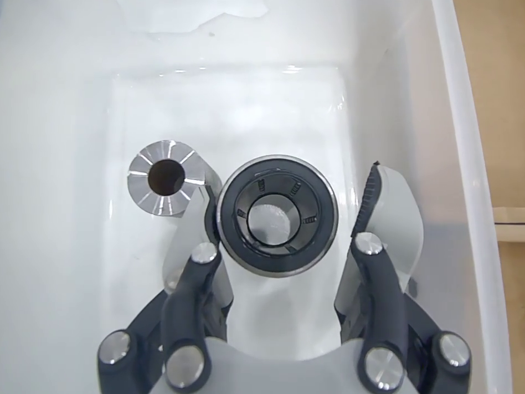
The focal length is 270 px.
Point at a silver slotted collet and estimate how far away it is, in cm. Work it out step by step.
Position in the image: (165, 179)
Edge pixels: (139, 206), (192, 148)
Span in the image = sqrt((192 - 139)^2 + (206 - 148)^2) = 79 px
Actual span ≈ 3.7 cm
Distance from the camera = focal length * actual span / span in the image = 270 * 3.7 / 79 = 12.6 cm
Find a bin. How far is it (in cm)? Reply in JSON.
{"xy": [453, 85], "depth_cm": 9.6}
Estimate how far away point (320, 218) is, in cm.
10.9
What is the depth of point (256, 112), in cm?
19.0
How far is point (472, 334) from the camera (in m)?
0.09
